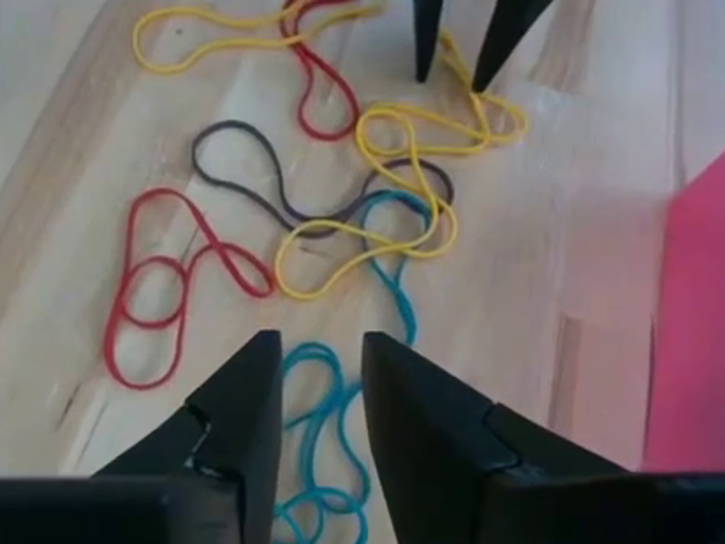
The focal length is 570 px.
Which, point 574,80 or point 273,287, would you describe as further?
point 574,80

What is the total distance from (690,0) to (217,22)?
29.4 centimetres

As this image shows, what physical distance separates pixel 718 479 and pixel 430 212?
23.4 cm

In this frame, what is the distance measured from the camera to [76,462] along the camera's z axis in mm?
196

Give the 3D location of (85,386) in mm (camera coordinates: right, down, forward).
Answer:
(-105, 43, 205)

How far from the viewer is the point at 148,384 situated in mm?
211

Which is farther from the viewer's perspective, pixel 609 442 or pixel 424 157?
pixel 424 157

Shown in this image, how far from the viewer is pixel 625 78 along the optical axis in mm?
341

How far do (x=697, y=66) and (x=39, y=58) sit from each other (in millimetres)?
362

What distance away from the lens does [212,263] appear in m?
0.236

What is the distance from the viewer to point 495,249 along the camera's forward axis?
0.905 ft

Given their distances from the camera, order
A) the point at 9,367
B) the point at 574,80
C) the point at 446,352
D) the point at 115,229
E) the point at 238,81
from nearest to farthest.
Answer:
the point at 9,367, the point at 115,229, the point at 446,352, the point at 238,81, the point at 574,80

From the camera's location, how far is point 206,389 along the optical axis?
3.02 inches

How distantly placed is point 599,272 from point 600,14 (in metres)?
0.169

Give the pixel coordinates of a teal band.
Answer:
[319,435]

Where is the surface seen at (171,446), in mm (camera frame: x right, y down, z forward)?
(-21, 19, 61)

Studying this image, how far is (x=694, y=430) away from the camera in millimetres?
237

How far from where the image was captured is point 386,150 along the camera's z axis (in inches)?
10.99
